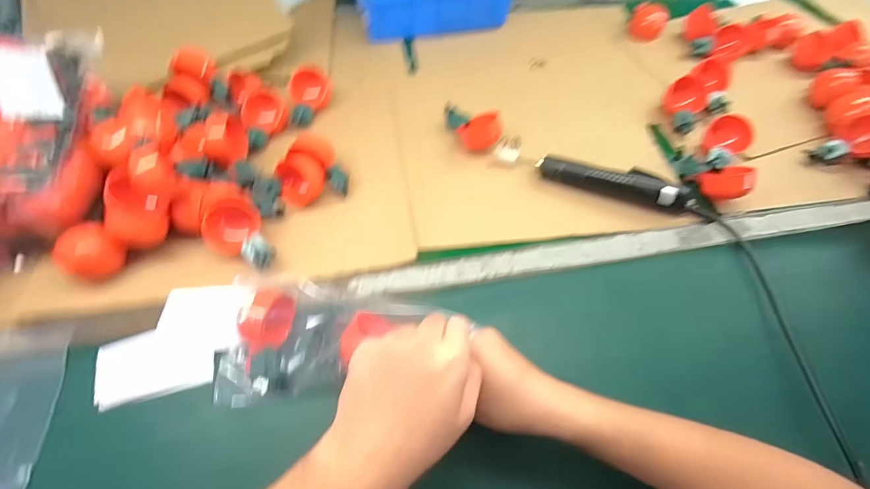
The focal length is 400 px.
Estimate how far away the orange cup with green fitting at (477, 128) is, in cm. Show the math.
Opposite edges: (446, 126), (502, 126)
Real size ≈ 8.6 cm
Size in pixels = 502 − 446 = 56 px
Depth = focal length × real size ÷ size in pixels = 400 × 8.6 ÷ 56 = 61.4 cm
